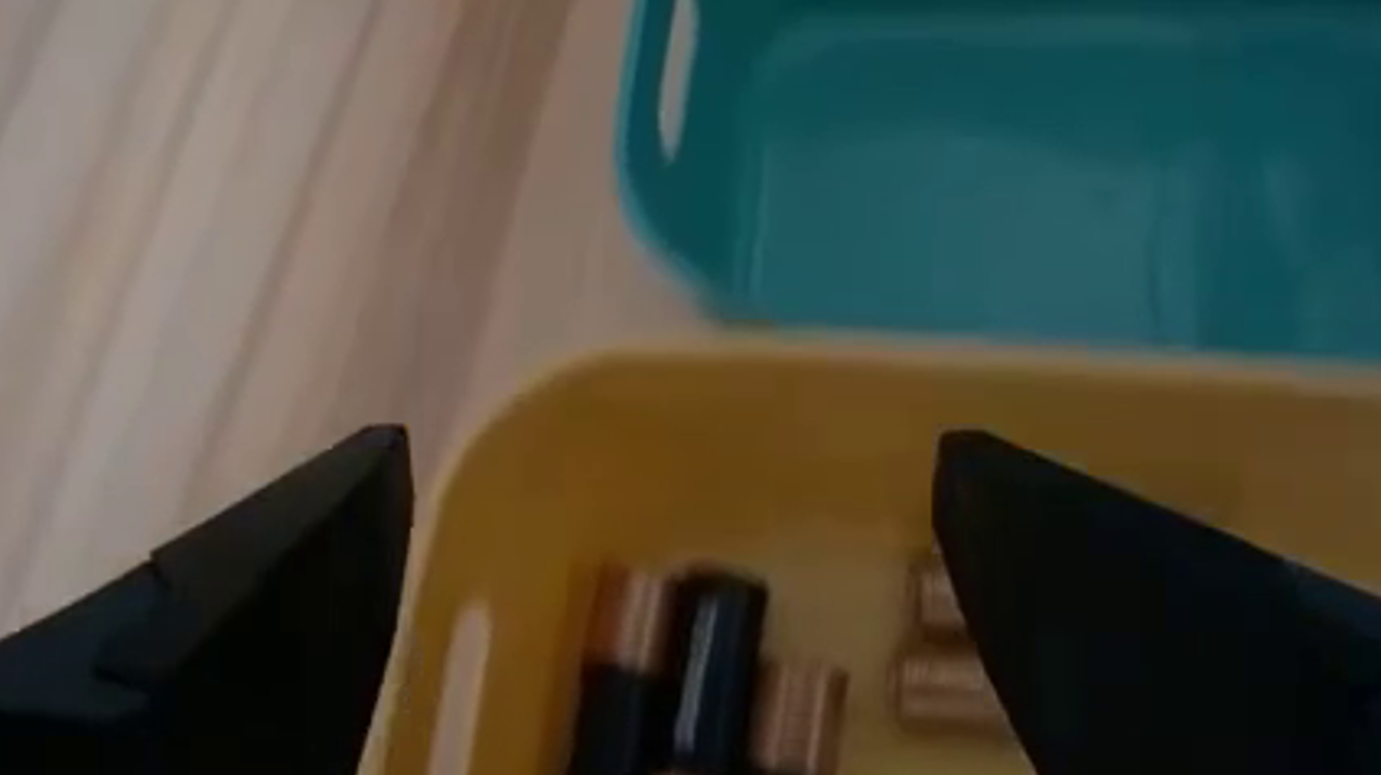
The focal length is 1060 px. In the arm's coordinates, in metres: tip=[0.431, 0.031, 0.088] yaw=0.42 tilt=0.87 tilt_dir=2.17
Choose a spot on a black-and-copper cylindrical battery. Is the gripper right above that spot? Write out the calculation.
Black-and-copper cylindrical battery: pixel (626, 691)
Spot straight below the gripper: (727, 608)
Gap right in the image ≈ -0.016 m
Gap up in the image ≈ -0.012 m
Image right, in the arm's axes = (cos(yaw), sin(yaw)) = (cos(0.42), sin(0.42)) = (0.913, 0.408)
Image up, in the arm's axes = (-sin(yaw), cos(yaw)) = (-0.408, 0.913)
Move = gap right × image right + gap up × image up = -0.016 × (0.913, 0.408) + (-0.012) × (-0.408, 0.913) = (-0.010, -0.017) m
Goal = tip + move = (0.431, 0.031) + (-0.010, -0.017) = (0.421, 0.014) m
Length of the move = √((-0.010)² + (-0.017)²) = 0.01972 m
Lined up (within 0.02 m)? 0.01972 < 0.02, so yes
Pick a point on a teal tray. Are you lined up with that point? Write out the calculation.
Teal tray: pixel (1135, 73)
Spot straight below the gripper: (727, 608)
Gap right in the image ≈ 0.084 m
Gap up in the image ≈ 0.097 m
Image right, in the arm's axes = (cos(yaw), sin(yaw)) = (cos(0.42), sin(0.42)) = (0.913, 0.408)
Image up, in the arm's axes = (-sin(yaw), cos(yaw)) = (-0.408, 0.913)
Move = gap right × image right + gap up × image up = 0.084 × (0.913, 0.408) + 0.097 × (-0.408, 0.913) = (0.037, 0.123) m
Goal = tip + move = (0.431, 0.031) + (0.037, 0.123) = (0.468, 0.154) m
Length of the move = √(0.037² + 0.123²) = 0.128 m
Lined up (within 0.02 m)? 0.128 ≥ 0.02, so no
